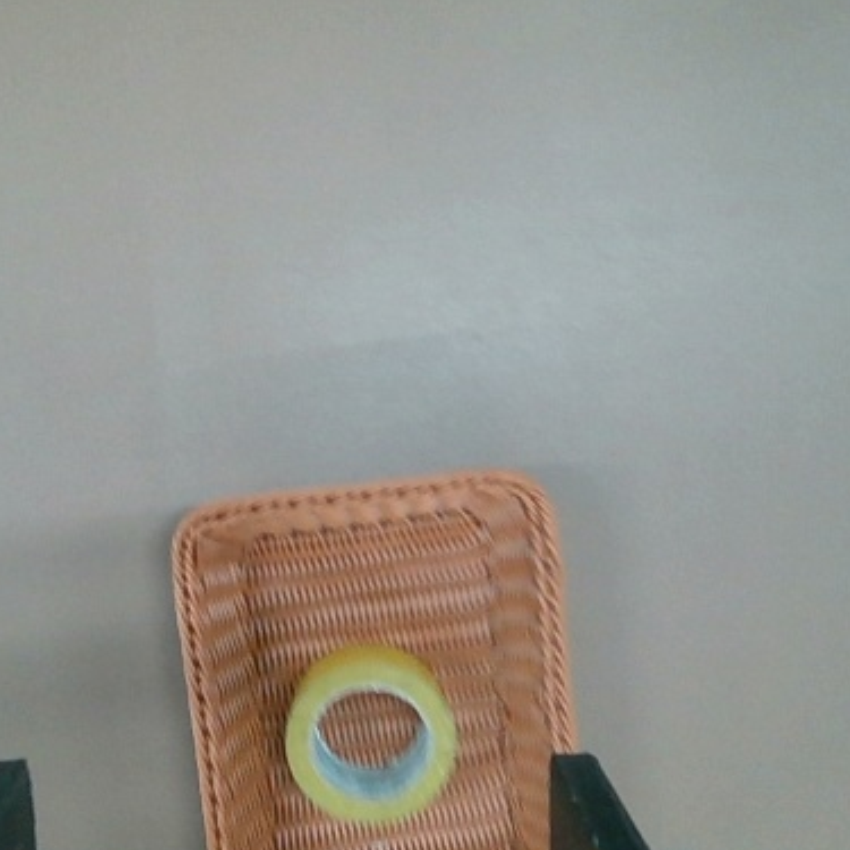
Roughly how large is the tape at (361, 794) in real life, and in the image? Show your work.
Real span ≈ 11.6 cm
Edges: (371, 647), (371, 821)
Span in pixels = 821 - 647 = 174 px
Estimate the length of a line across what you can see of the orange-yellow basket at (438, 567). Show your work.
Real span ≈ 24.3 cm
Edges: (199, 755), (571, 722)
Span in pixels = √((571 - 199)² + (755 - 722)²) = 373 px
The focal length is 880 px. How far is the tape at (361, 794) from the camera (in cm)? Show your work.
Distance = focal length × real span / span in pixels = 880 × 11.6 / 174 = 58.7 cm
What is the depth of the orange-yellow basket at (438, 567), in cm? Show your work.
Distance = focal length × real span / span in pixels = 880 × 24.3 / 373 = 57.3 cm
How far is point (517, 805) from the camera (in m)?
0.620
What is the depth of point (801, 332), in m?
0.601
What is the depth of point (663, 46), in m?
0.589
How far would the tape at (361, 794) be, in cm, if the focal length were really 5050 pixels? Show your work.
Distance = focal length × real span / span in pixels = 5050 × 11.6 / 174 = 336.7 cm
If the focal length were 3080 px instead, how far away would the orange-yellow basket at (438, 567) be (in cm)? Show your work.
Distance = focal length × real span / span in pixels = 3080 × 24.3 / 373 = 200.7 cm
